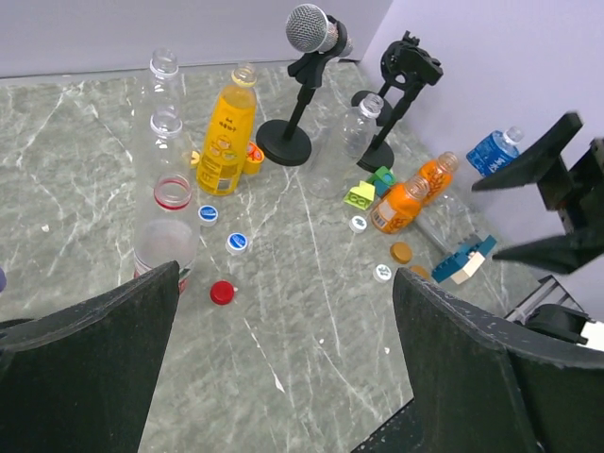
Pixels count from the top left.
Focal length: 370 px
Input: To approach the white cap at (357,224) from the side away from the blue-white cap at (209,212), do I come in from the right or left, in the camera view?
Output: Right.
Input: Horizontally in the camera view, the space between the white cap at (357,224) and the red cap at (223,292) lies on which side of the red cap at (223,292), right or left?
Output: Right.
